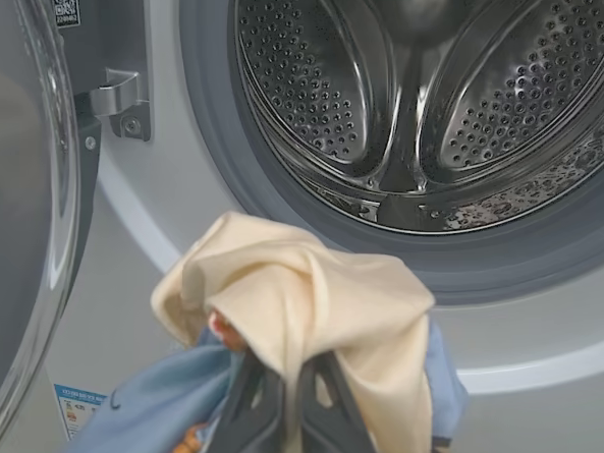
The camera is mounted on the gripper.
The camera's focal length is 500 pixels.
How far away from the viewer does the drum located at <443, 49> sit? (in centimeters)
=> 60.5 cm
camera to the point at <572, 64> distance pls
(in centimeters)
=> 59.8 cm
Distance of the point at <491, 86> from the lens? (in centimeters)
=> 61.9 cm
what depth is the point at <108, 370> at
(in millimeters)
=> 423 mm
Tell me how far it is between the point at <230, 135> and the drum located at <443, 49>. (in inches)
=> 14.6 in
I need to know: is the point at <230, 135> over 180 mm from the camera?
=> Yep
